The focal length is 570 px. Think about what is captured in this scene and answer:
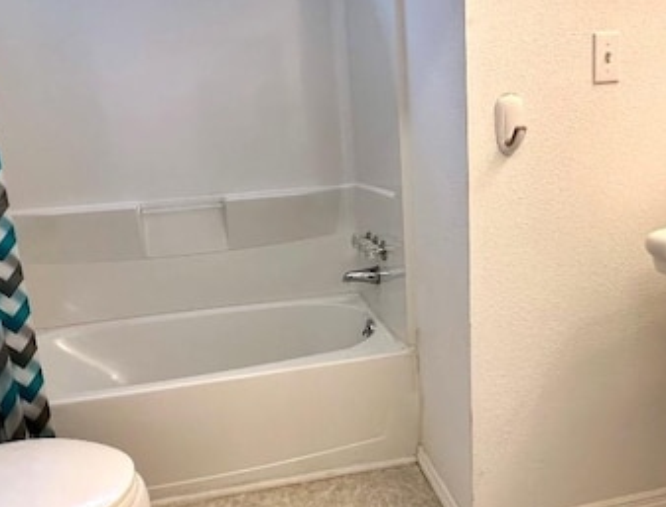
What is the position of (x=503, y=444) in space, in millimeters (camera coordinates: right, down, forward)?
(408, 455, 1393)

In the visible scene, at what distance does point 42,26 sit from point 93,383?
49.6 inches

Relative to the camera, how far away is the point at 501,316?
1.31m

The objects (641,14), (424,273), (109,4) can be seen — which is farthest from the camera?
(109,4)

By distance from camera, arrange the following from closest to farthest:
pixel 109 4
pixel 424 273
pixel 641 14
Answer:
pixel 641 14 → pixel 424 273 → pixel 109 4

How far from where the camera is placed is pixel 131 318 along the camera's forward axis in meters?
2.16

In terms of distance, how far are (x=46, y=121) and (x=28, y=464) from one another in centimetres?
134

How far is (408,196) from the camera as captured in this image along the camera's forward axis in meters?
1.64

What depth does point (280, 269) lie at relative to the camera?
2.29 metres

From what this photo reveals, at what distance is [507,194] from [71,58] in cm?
162

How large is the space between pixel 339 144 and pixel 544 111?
3.78 ft

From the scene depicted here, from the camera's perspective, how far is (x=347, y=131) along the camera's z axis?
227cm

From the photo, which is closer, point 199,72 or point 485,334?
point 485,334

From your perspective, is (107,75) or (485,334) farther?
(107,75)

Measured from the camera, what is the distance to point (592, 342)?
1.38 meters

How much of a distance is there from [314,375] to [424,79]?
876 mm

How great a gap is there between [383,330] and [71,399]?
0.95 meters

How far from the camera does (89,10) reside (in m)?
1.96

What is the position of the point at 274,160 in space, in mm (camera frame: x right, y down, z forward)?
(-233, -373, 2229)

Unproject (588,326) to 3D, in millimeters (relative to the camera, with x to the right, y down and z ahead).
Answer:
(606, 170, 1368)

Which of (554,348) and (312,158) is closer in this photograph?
(554,348)

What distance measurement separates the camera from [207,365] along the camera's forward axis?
2161 mm

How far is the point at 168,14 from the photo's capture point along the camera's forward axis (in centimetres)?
202
